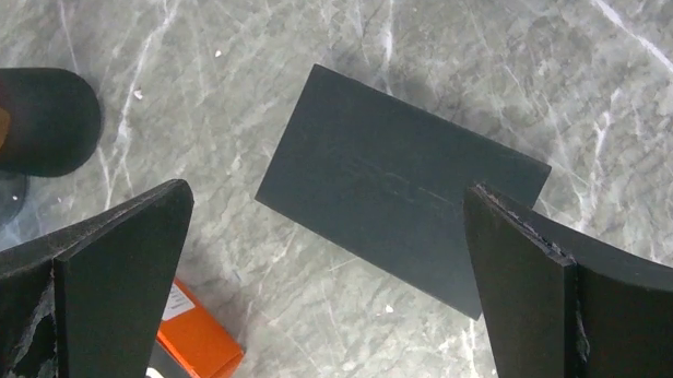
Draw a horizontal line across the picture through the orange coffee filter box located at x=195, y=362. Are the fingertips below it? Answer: no
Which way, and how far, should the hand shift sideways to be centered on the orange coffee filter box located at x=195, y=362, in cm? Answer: left 8.8cm
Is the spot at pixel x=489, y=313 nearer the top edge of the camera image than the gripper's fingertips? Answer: no
